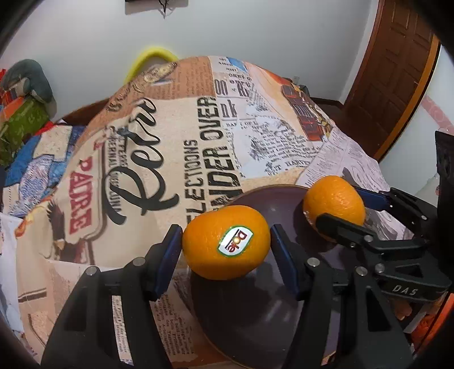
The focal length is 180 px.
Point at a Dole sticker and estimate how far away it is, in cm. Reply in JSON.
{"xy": [238, 236], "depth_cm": 9.4}
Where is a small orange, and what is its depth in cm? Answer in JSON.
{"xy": [226, 242], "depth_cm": 9.2}
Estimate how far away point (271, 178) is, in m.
0.234
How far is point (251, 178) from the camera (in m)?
0.236
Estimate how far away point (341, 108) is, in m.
1.773
